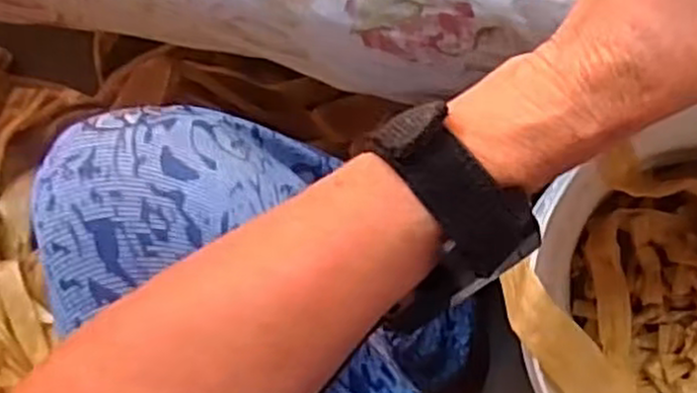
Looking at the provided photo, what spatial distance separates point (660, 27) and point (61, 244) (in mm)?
216

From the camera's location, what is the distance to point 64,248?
29.6 centimetres

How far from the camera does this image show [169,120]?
307mm

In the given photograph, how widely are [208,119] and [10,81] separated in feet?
2.010

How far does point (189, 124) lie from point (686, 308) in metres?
0.440

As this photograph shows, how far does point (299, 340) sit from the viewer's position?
0.799ft

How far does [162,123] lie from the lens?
30.4 centimetres

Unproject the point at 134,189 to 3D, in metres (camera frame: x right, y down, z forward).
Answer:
(-0.070, -0.002, 0.290)

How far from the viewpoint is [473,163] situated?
0.230m

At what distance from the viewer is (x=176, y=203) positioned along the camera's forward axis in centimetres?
28.9

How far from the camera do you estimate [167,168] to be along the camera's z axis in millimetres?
293

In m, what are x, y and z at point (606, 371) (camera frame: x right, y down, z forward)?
(0.160, 0.109, 0.445)

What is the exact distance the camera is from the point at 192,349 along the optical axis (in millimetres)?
242

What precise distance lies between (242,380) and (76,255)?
0.289 feet

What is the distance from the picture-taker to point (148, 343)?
245 millimetres

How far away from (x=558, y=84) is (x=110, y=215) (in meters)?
0.160

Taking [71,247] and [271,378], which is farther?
[71,247]

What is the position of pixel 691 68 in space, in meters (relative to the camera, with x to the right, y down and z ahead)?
(0.103, -0.039, 0.214)

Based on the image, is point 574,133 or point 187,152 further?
point 187,152

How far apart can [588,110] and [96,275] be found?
0.596ft

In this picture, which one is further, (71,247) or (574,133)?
(71,247)
